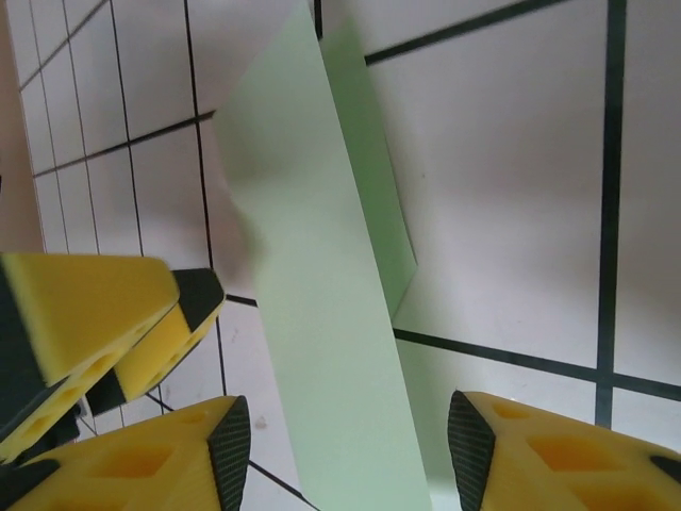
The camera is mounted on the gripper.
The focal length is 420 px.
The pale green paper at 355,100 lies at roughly 0.156 meters from the camera.
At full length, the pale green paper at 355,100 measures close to 0.101 meters.
